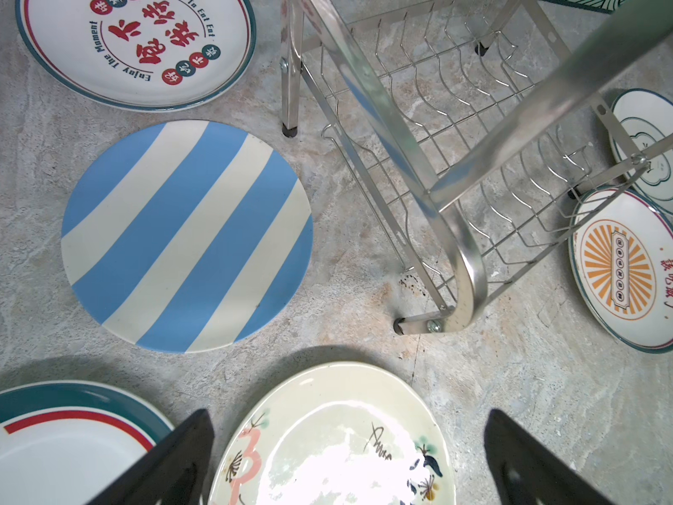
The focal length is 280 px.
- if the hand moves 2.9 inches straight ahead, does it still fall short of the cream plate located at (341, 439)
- Yes.
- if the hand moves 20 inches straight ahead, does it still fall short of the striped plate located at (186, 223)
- No.
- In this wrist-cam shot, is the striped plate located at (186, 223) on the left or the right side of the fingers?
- Left, that's it.
